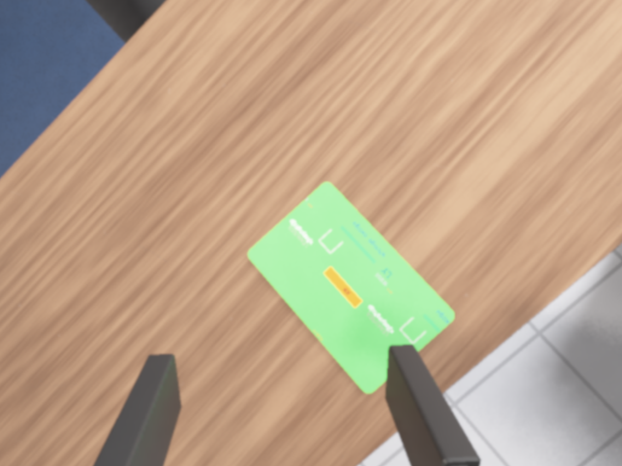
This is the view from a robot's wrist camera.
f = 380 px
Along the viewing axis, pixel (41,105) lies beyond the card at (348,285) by 0.751 m.
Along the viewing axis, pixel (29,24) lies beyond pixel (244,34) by 0.761 m.
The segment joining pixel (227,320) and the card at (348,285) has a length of 0.060 m.
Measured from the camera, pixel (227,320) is 0.183 m away.
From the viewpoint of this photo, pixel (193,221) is 0.189 m away.
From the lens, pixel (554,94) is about 0.185 m away.
